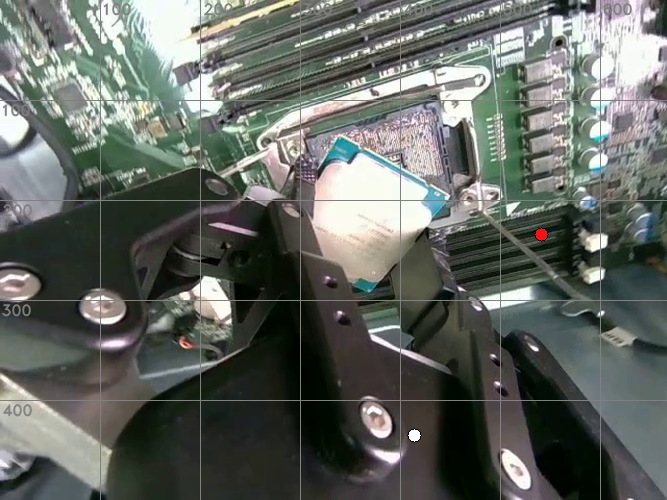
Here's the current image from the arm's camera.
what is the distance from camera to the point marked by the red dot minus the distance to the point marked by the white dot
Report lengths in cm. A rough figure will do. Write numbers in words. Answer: Fourteen centimetres
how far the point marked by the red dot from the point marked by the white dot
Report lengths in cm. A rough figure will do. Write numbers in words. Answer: Seventeen centimetres
